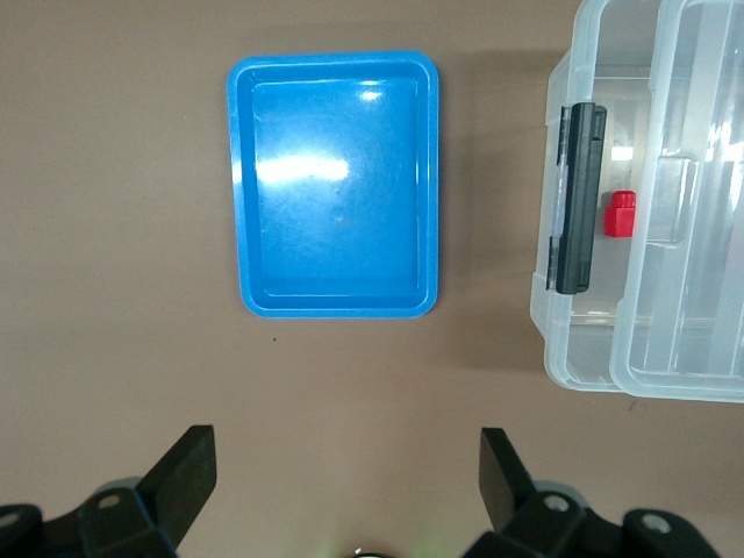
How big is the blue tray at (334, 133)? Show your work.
Real size ≈ 32.7 cm
Edge pixels: (332, 55), (332, 316)
Apparent size = 316 − 55 = 261 px
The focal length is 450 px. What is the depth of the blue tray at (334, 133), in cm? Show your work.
Depth = focal length × real size ÷ apparent size = 450 × 32.7 ÷ 261 = 56.4 cm
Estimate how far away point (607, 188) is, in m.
0.579
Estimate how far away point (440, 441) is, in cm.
66.2
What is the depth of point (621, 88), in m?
0.556
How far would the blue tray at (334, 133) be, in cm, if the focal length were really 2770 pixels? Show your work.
Depth = focal length × real size ÷ apparent size = 2770 × 32.7 ÷ 261 = 347.0 cm
